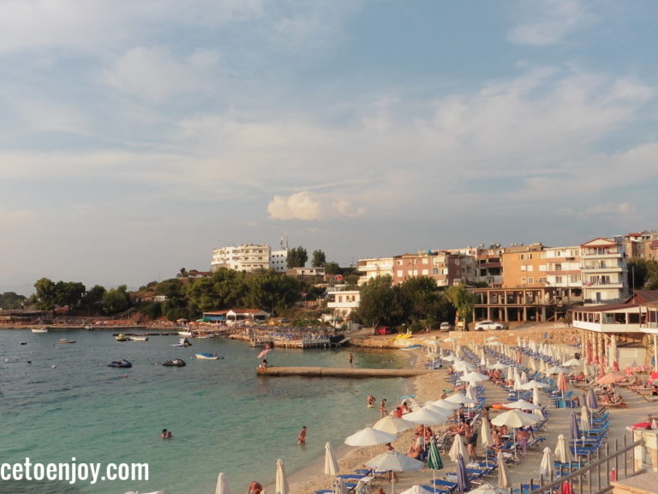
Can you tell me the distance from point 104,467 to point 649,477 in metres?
20.8

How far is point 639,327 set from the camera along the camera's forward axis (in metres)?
38.6

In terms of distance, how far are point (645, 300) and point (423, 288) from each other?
123 feet

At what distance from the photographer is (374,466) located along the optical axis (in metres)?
15.7

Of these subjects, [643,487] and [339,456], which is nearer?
[643,487]

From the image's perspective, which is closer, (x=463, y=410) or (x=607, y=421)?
(x=607, y=421)

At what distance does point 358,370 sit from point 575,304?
127 ft

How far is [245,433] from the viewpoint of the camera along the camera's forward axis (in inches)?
1098

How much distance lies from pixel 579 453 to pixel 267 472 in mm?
11448

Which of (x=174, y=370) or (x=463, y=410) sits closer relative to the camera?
(x=463, y=410)

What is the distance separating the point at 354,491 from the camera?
16865mm

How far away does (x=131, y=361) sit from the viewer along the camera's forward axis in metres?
62.2

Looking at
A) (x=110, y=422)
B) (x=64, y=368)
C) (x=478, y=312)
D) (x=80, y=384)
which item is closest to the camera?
(x=110, y=422)

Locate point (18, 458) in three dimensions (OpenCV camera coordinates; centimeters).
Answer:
(-1427, 971, 2482)

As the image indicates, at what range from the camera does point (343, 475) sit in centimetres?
1812

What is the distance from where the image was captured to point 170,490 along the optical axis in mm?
19943

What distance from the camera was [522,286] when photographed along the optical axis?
232 feet

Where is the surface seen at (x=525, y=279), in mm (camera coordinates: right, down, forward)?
(28282, 4648, 79569)

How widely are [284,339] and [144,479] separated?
175 feet

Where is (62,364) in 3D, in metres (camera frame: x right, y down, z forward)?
(-30.54, 13.40, 61.94)

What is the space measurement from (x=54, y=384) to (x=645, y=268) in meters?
72.0

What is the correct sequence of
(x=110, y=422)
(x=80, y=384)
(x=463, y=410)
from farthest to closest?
(x=80, y=384)
(x=110, y=422)
(x=463, y=410)

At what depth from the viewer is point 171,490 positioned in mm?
19960
